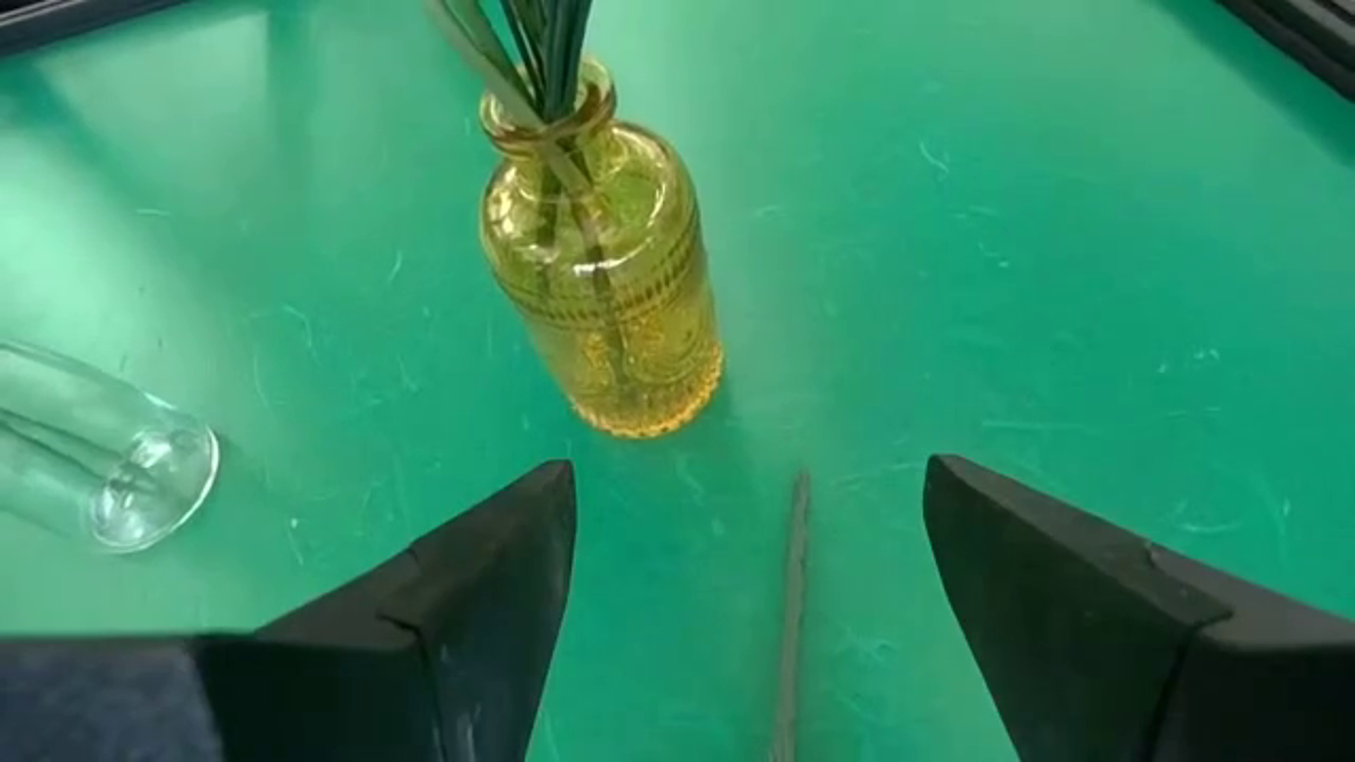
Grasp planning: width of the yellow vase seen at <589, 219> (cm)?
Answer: 5.7 cm.
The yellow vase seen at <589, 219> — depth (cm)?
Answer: 17.4 cm.
